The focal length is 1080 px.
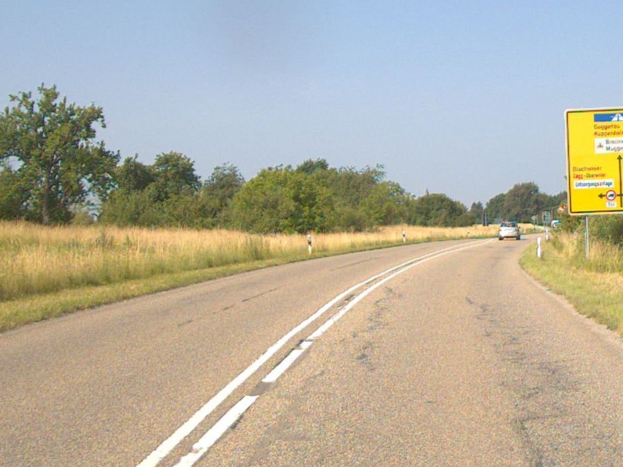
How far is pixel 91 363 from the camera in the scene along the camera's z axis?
1192cm

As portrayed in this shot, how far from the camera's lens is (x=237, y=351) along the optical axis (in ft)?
42.1

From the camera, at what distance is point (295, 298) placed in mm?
21619

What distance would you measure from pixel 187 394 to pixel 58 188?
6371 centimetres

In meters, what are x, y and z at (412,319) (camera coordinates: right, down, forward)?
(1.56, 1.27, 16.72)

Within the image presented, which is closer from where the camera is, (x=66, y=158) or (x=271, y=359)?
(x=271, y=359)

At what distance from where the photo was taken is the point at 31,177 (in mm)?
69691

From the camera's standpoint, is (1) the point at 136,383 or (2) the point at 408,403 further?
(1) the point at 136,383

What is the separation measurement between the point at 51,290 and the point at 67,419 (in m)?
14.7

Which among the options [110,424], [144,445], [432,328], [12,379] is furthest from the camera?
[432,328]

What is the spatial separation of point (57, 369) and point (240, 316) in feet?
20.0

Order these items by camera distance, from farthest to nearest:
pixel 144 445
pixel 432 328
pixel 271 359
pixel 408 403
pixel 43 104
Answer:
pixel 43 104, pixel 432 328, pixel 271 359, pixel 408 403, pixel 144 445

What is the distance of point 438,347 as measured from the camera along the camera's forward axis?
1284 centimetres

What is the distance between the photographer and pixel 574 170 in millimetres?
35801

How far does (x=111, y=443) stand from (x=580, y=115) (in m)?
30.5

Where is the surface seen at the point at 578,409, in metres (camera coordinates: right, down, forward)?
(2.16, 1.37, 8.59)

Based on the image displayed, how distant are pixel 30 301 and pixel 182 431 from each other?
43.4ft

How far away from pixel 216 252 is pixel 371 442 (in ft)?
98.5

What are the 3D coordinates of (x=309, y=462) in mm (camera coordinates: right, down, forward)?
(-10, 1391, 6946)

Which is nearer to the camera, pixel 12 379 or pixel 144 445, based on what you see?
pixel 144 445

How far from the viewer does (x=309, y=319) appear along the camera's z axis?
16.7m

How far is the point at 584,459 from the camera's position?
682 cm

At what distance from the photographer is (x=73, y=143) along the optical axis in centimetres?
7264
